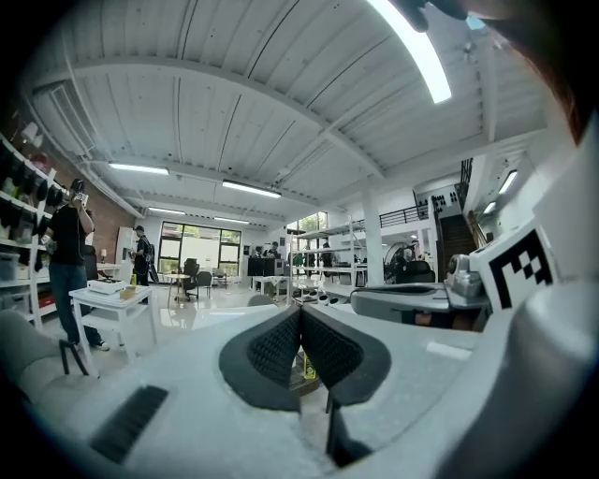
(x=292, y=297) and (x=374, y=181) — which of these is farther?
(x=292, y=297)

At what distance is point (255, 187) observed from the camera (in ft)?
8.551

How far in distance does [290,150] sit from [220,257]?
12.883 feet

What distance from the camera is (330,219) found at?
5.617m

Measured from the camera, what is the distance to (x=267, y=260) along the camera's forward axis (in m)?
3.516

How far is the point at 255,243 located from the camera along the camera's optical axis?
4807 millimetres

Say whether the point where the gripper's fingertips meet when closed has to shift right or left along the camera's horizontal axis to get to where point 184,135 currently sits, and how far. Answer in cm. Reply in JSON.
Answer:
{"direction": "left", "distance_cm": 172.8}

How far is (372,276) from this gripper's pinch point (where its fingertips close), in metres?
2.803

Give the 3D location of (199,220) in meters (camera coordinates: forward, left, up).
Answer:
(4.177, 3.345, 0.478)

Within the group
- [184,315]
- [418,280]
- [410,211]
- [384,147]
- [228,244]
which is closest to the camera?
[418,280]

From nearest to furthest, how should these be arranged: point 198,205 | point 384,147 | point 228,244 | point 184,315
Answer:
1. point 384,147
2. point 184,315
3. point 198,205
4. point 228,244

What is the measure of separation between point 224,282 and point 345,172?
16.153 feet

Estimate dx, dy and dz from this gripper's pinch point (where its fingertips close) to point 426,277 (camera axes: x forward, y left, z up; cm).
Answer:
(126.4, -157.9, -48.5)

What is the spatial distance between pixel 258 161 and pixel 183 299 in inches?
154.05

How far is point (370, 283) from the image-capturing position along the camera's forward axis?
2.453m

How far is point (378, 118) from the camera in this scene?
4.575 ft

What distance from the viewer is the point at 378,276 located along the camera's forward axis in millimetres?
2372

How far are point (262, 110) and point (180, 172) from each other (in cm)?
190.9

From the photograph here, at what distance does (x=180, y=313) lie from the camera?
2210mm

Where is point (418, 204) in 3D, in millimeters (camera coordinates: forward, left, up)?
(6517, -6772, 1708)

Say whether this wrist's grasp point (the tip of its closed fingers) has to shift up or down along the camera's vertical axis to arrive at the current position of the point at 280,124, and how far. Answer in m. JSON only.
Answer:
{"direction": "up", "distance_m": 1.547}

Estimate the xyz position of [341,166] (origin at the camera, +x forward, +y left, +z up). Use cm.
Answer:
(250.8, -80.6, 132.2)

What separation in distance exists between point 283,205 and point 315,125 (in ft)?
10.101

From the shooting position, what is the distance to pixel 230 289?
170.50 inches

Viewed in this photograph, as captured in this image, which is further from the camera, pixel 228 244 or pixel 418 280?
pixel 228 244

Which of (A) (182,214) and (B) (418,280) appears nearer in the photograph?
(B) (418,280)

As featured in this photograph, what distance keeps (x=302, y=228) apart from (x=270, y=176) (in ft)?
9.376
